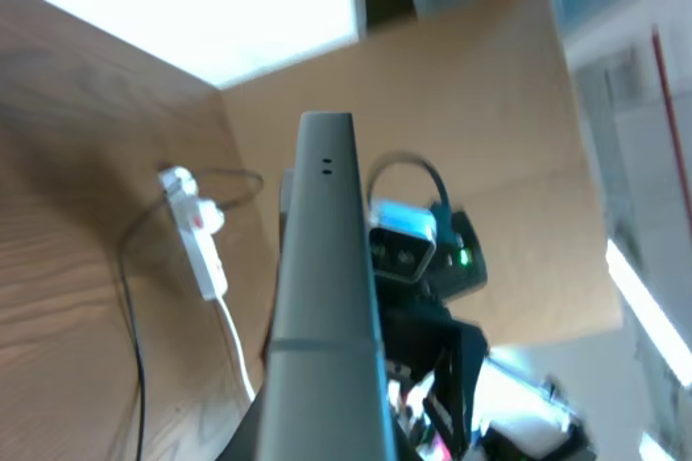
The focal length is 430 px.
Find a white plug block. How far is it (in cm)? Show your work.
Location: (198, 216)
Edges: (180, 167), (225, 289)
Size in pixels = sqrt((225 - 180)^2 + (289 - 167)^2) = 130 px
Real size: about 20.5 cm
Depth = focal length * real size / size in pixels = 430 * 20.5 / 130 = 67.8 cm
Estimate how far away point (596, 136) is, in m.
2.94
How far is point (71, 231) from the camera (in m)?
0.43
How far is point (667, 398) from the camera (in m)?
3.24
